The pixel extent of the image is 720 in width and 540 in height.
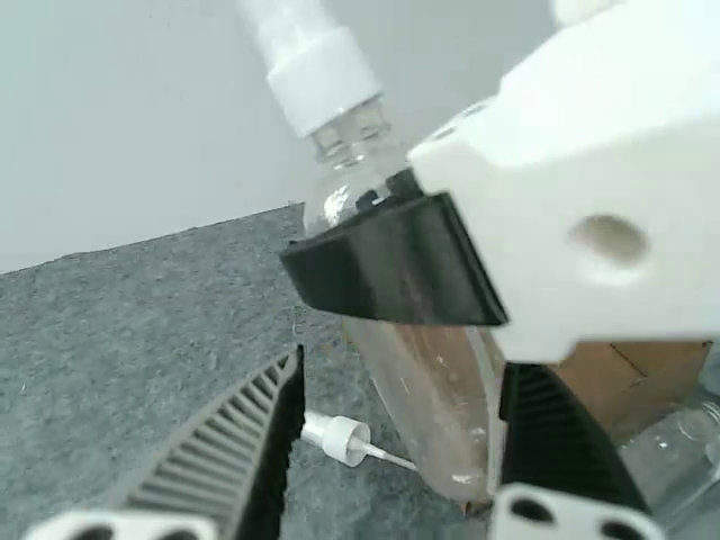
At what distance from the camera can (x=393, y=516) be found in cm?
23.6

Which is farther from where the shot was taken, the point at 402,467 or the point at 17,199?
the point at 17,199

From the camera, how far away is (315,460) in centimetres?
25.6

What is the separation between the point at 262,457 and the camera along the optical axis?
0.087 meters

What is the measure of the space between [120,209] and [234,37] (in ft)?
0.530

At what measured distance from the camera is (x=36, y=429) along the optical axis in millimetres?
269

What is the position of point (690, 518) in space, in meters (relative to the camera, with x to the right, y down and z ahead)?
(0.152, 0.113, 0.228)

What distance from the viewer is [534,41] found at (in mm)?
464

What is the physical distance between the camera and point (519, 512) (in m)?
0.070

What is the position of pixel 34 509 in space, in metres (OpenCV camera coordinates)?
(-0.146, 0.113, 0.237)

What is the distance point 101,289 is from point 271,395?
27.9cm

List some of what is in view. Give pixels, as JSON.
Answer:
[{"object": "cardboard wall", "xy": [630, 371]}]

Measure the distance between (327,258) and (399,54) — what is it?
0.396 metres

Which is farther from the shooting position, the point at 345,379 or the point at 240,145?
the point at 240,145

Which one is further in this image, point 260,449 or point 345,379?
point 345,379

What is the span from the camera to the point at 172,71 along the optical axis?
39.8 centimetres

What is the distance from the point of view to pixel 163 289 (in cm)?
33.8

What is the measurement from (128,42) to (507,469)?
1.327 ft
